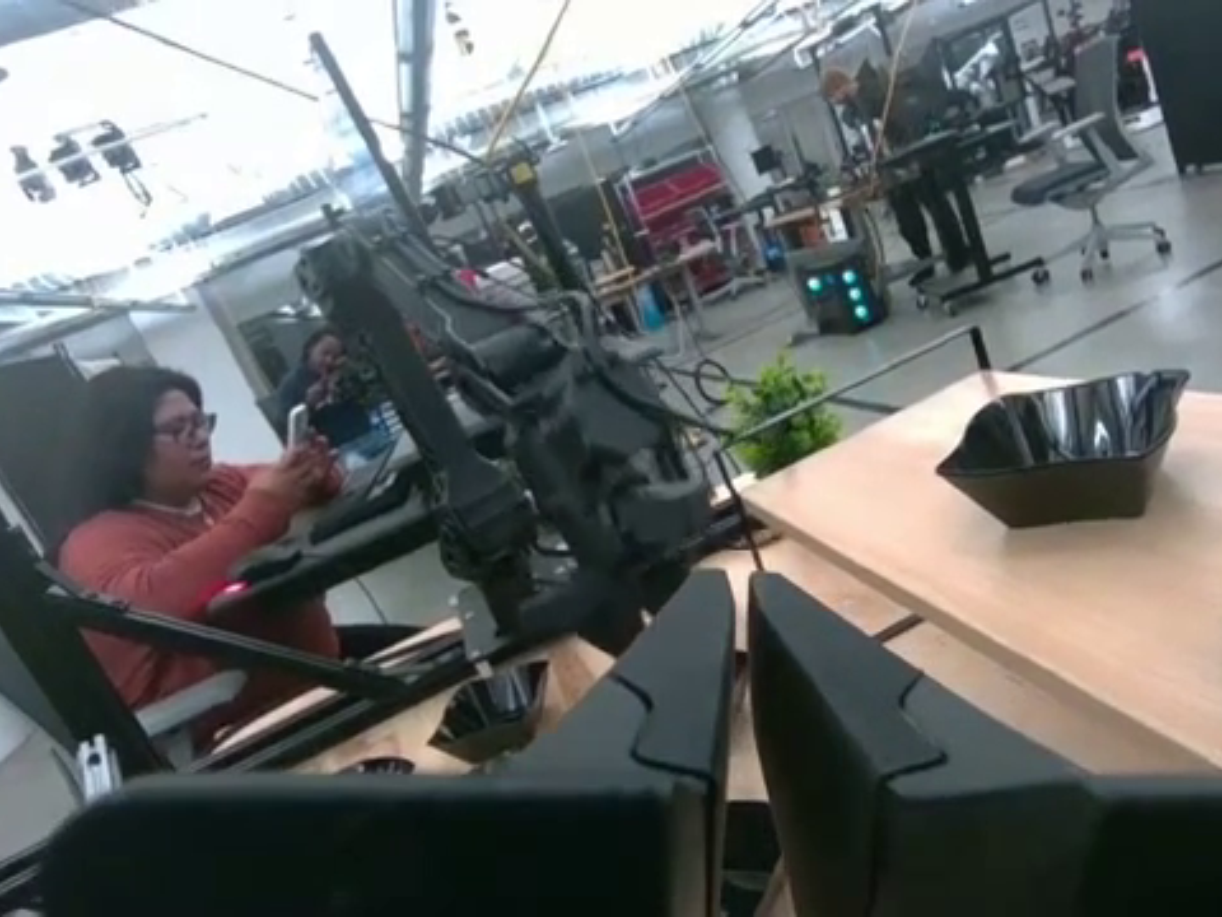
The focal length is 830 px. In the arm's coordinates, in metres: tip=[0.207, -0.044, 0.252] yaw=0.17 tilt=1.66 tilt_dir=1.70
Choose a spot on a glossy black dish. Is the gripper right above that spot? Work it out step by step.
Glossy black dish: at (1052, 475)
Going straight down, the gripper lands: below the image
Error right in the image ≈ 0.118 m
Error up in the image ≈ 0.214 m
Image right, in the arm's axes = (cos(yaw), sin(yaw)) = (cos(0.17), sin(0.17)) = (0.986, 0.169)
Image up, in the arm's axes = (-sin(yaw), cos(yaw)) = (-0.169, 0.986)
Move = error right × image right + error up × image up = 0.118 × (0.986, 0.169) + 0.214 × (-0.169, 0.986) = (0.080, 0.231) m
New position = tip + move = (0.207, -0.044) + (0.080, 0.231) = (0.287, 0.187) m
Distance to move = √(0.080² + 0.231²) = 0.244 m
Lined up (within 0.02 m)? 0.244 ≥ 0.02, so no
